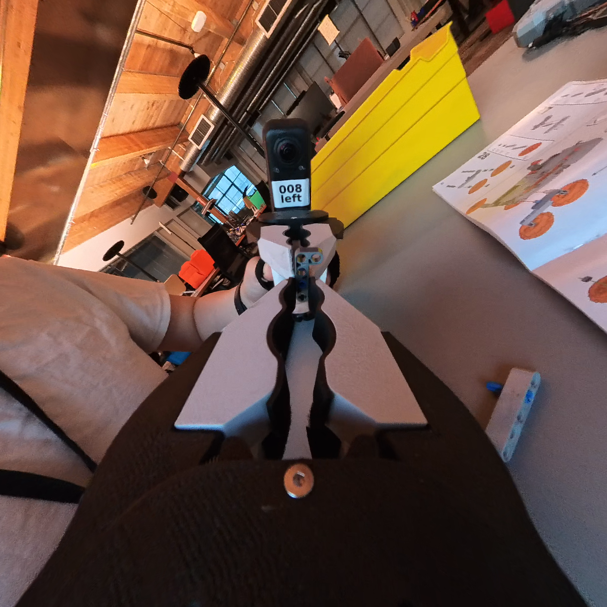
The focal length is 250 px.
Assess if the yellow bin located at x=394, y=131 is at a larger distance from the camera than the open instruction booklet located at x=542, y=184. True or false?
True
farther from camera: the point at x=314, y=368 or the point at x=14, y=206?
point at x=14, y=206
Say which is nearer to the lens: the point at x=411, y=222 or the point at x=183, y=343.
point at x=411, y=222
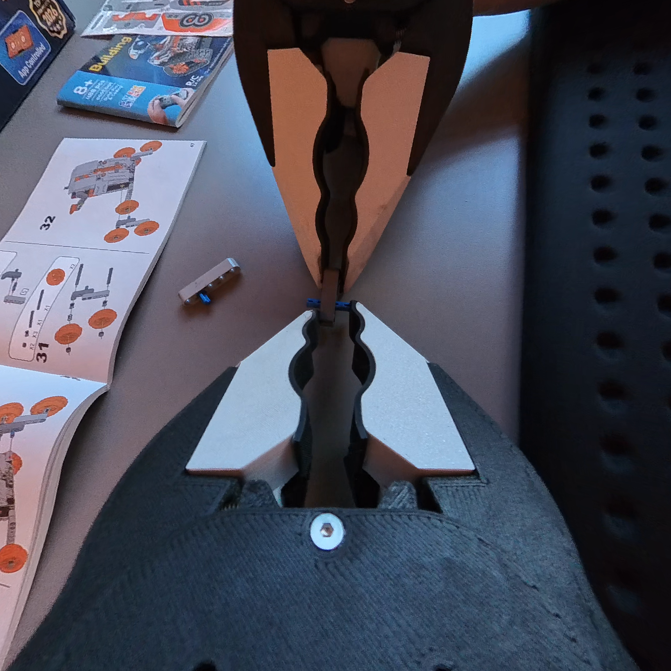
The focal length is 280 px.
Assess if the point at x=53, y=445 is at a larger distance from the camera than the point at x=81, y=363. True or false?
False
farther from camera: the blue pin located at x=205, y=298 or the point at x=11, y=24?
point at x=11, y=24
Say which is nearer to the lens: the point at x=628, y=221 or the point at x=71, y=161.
point at x=628, y=221
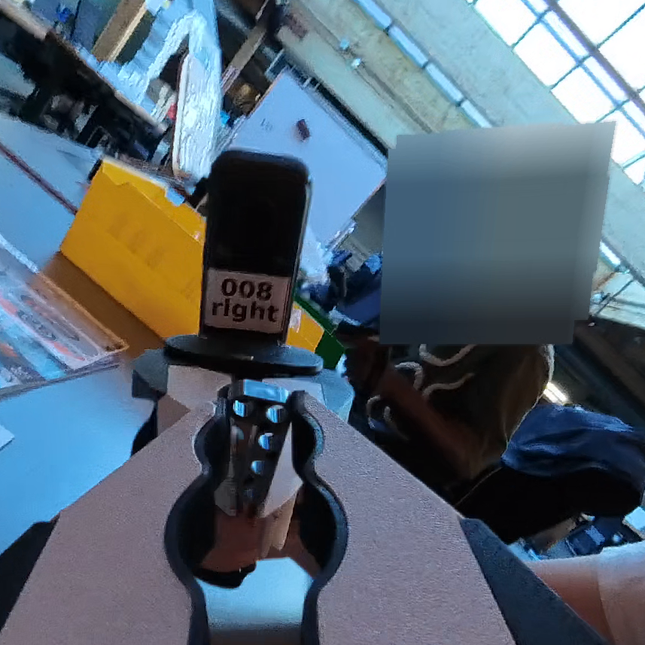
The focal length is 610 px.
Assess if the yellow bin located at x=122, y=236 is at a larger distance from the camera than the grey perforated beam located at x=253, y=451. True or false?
True
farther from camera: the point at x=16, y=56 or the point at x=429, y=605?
point at x=16, y=56
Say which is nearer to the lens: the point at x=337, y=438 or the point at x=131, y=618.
point at x=131, y=618
